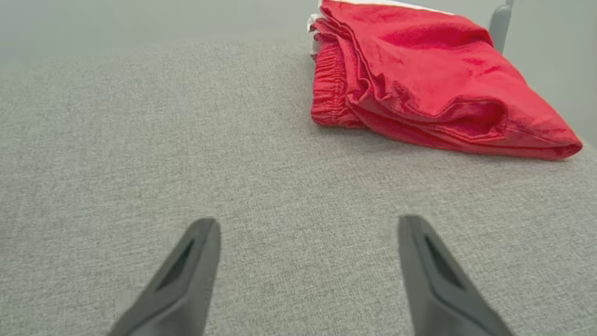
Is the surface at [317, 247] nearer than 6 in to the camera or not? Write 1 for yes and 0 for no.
0
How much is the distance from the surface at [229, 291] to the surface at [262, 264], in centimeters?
2 cm.
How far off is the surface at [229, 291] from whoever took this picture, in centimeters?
20 cm.
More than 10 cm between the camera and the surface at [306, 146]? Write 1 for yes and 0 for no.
1
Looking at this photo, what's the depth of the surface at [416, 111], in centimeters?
26 cm.
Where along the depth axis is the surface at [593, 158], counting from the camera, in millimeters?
289 mm.
